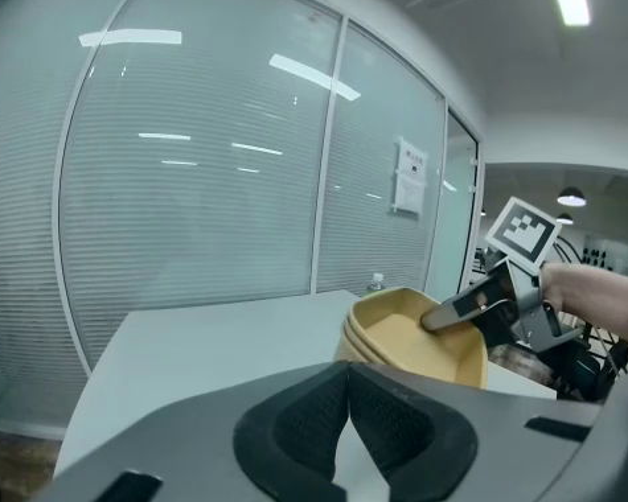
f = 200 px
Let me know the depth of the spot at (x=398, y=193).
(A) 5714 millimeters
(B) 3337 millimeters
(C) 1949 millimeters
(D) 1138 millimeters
(D) 1138 millimeters
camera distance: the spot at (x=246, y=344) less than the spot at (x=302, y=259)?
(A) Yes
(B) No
(A) Yes
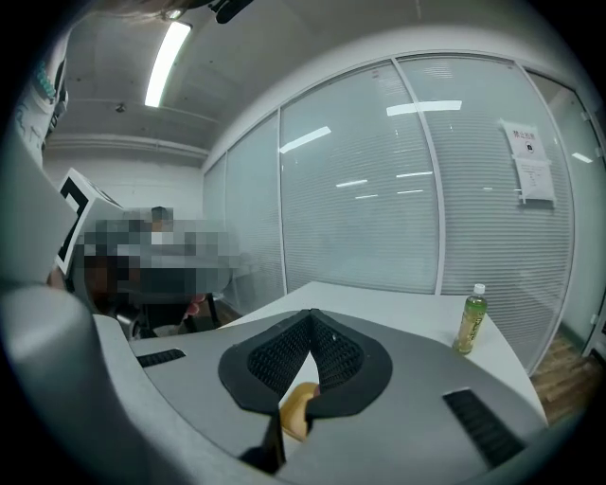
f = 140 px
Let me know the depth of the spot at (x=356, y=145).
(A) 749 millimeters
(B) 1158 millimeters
(A) 749 millimeters
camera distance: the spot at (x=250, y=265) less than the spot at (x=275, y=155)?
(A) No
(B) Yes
(A) No
